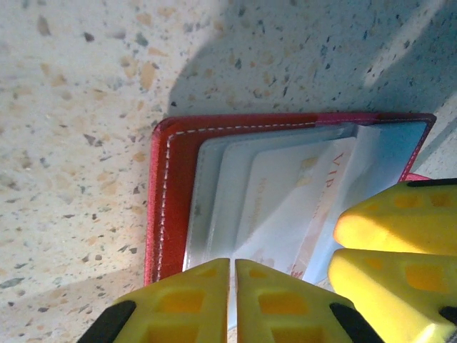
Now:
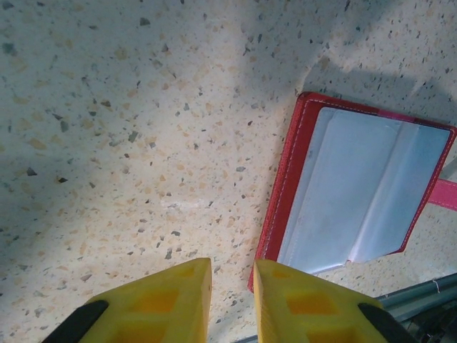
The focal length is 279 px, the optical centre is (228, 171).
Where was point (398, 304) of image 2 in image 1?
hidden
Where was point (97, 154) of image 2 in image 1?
out of view
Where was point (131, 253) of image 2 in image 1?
out of view
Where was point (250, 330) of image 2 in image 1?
out of view
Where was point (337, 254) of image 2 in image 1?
hidden
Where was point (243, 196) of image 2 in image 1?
[43, 309]
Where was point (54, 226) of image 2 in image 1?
out of view
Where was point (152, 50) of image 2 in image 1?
out of view
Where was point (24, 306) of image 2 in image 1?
out of view
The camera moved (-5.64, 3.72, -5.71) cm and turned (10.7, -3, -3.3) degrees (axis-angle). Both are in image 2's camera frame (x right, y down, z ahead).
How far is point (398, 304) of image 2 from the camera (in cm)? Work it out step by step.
Same point in image 1: hidden, so can't triangulate
Depth ≈ 29.9 cm
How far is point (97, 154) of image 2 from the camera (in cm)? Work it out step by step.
Same point in image 1: out of view, so can't triangulate
Depth ≈ 8.9 cm
